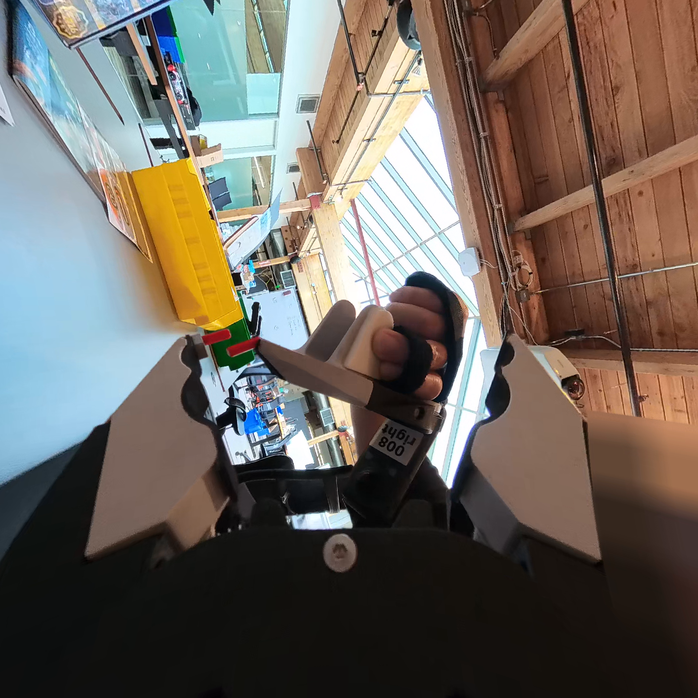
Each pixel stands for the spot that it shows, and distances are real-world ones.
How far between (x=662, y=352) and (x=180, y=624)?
117.56 inches

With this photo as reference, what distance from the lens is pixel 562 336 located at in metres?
2.73

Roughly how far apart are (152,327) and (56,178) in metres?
0.17

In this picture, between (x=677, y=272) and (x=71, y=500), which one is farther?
(x=677, y=272)

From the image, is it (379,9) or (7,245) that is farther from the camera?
(379,9)

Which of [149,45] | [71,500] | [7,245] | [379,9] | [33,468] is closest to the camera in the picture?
[71,500]

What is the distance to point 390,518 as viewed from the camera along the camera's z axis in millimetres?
218

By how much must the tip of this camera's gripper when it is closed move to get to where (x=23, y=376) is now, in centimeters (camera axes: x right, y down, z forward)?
(-17.7, 2.9, 0.7)

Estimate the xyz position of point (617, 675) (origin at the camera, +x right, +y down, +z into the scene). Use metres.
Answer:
(0.037, 0.045, 0.041)

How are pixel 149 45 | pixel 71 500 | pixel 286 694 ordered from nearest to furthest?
pixel 286 694, pixel 71 500, pixel 149 45

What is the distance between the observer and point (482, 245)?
8.588 feet

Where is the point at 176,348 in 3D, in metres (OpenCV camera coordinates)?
(-0.065, 0.000, 0.111)

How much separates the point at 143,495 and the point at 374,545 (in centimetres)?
5.0

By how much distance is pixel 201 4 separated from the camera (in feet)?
11.50

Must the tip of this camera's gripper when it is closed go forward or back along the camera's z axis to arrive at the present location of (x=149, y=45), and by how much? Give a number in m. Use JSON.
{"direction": "forward", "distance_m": 1.660}

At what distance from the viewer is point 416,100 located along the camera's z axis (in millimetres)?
4312

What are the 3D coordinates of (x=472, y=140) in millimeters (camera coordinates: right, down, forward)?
(1085, -1831, 2568)

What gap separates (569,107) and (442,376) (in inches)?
124.06

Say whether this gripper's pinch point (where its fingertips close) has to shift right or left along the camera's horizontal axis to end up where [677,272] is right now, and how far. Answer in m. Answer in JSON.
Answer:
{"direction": "right", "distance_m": 2.129}

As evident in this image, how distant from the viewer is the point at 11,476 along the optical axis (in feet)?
0.45

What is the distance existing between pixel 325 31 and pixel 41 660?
20.500 ft

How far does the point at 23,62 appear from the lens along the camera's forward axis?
246 mm

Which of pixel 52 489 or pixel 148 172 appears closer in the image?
pixel 52 489

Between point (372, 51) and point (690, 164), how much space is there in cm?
420.6

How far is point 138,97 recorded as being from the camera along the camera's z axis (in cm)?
441.5

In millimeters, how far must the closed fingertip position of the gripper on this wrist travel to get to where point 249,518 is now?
165

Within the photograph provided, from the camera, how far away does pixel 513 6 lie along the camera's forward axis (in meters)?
2.36
